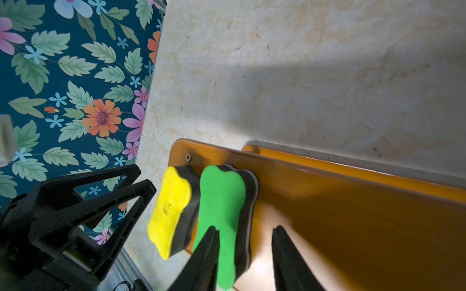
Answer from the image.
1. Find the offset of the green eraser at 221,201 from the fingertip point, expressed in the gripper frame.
left by 1.3 centimeters, up by 0.6 centimeters, forward by 1.8 centimeters
